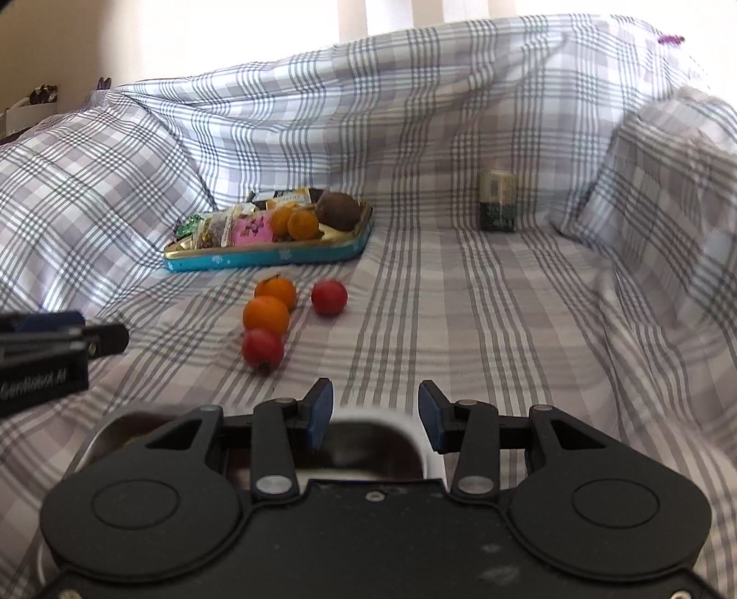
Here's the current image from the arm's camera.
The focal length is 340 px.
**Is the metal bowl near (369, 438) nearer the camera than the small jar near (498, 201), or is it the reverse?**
The metal bowl

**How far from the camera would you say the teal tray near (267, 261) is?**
40.5 cm

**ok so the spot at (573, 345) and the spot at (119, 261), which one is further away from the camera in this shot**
The spot at (119, 261)

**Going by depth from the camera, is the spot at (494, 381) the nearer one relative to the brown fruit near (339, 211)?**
Yes

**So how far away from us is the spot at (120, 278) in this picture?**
39.9 cm

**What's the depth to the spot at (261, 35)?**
45.4 cm

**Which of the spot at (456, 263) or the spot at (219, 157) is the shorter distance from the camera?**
The spot at (456, 263)

